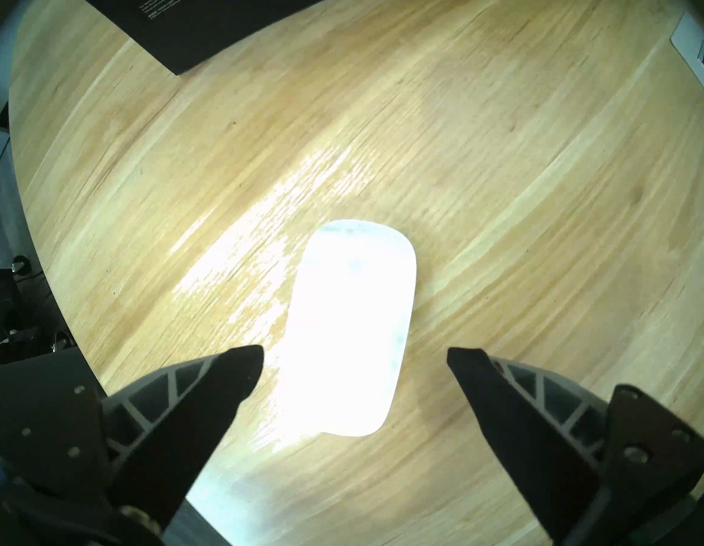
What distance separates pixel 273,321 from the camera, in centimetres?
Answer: 15.9 cm
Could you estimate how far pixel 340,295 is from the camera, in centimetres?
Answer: 15.3 cm
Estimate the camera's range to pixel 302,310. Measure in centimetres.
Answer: 15.6 cm
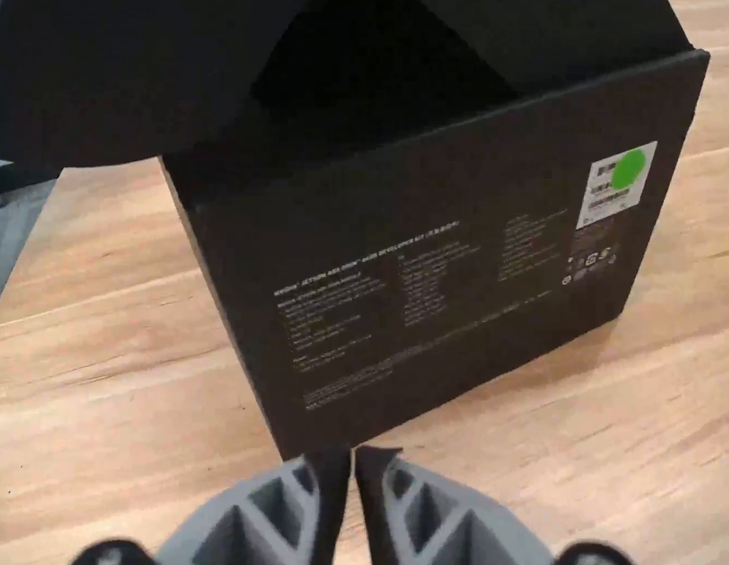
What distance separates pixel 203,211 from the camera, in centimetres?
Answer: 14.2 cm
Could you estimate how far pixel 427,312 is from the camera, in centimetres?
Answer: 21.4 cm
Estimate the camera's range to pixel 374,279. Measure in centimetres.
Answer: 18.8 cm
